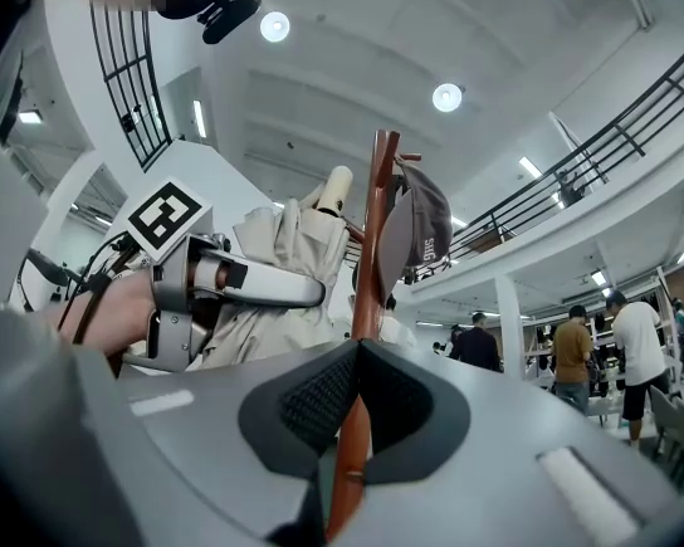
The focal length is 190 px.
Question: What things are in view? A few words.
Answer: Wooden pole, cap, pale cloth, grippers, people, railings

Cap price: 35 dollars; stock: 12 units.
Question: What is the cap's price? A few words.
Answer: 35 dollars

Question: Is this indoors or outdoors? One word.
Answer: Indoors

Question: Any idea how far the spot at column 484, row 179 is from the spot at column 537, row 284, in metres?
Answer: 2.82

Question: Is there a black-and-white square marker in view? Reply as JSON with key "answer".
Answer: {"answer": "yes"}

